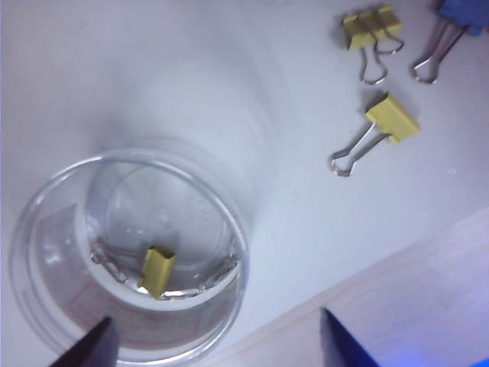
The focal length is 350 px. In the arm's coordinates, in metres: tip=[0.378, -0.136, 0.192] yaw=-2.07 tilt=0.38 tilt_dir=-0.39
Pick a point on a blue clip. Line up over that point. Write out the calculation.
Blue clip: pixel (466, 13)
Going straight down, the gripper lands at: (244, 223)
Offset right in the picture ≈ 0.111 m
Offset up in the picture ≈ 0.116 m
Picture right, in the arm's axes = (cos(yaw), sin(yaw)) = (cos(-2.07), sin(-2.07)) = (-0.479, -0.878)
Picture up, in the arm's axes = (-sin(yaw), cos(yaw)) = (0.878, -0.479)
Move = offset right * picture right + offset up * picture up = 0.111 * (-0.479, -0.878) + 0.116 * (0.878, -0.479) = (0.049, -0.153) m
Target = tip + move = (0.378, -0.136) + (0.049, -0.153) = (0.427, -0.289) m
Distance to move = sqrt(0.049^2 + (-0.153)^2) = 0.161 m
Already lined up (within 0.02 m)? 0.161 >= 0.02, so no
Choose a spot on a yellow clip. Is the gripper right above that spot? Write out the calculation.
Yellow clip: pixel (158, 261)
Going straight down, the gripper lands at: (244, 223)
Offset right in the picture ≈ -0.048 m
Offset up in the picture ≈ -0.022 m
Picture right, in the arm's axes = (cos(yaw), sin(yaw)) = (cos(-2.07), sin(-2.07)) = (-0.479, -0.878)
Picture up, in the arm's axes = (-sin(yaw), cos(yaw)) = (0.878, -0.479)
Move = offset right * picture right + offset up * picture up = -0.048 * (-0.479, -0.878) + (-0.022) * (0.878, -0.479) = (0.004, 0.053) m
Target = tip + move = (0.378, -0.136) + (0.004, 0.053) = (0.382, -0.083) m
Distance to move = sqrt(0.004^2 + 0.053^2) = 0.053 m
Lined up (within 0.02 m)? 0.053 >= 0.02, so no
